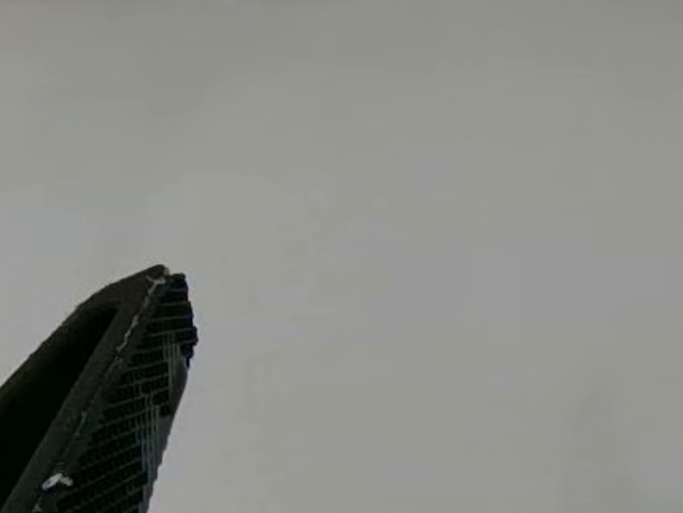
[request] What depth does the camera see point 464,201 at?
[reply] ~0.412 m
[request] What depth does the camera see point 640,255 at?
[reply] ~0.380 m
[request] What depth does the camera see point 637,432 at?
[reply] ~0.324 m
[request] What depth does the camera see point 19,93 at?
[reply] ~0.488 m
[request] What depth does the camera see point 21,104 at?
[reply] ~0.482 m
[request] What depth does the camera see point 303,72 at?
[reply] ~0.483 m
